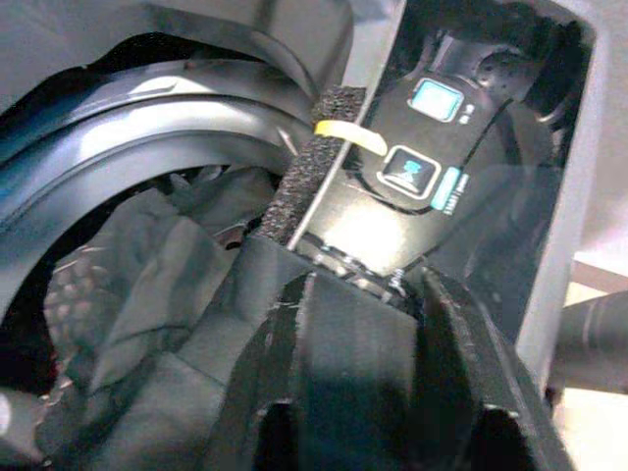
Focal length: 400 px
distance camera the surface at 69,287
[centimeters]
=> 31.7
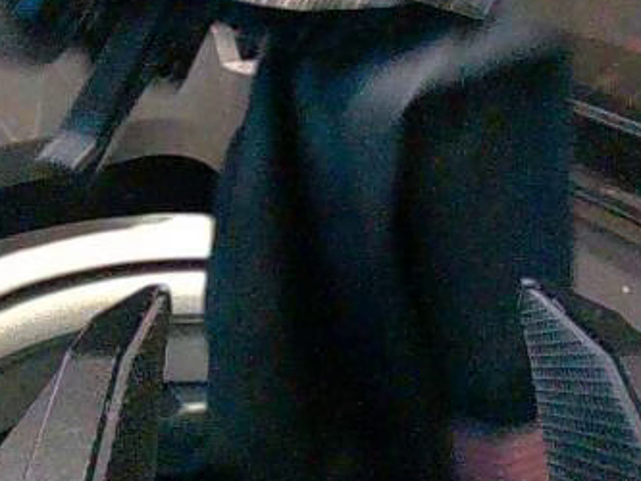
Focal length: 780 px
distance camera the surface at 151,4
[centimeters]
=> 15.6
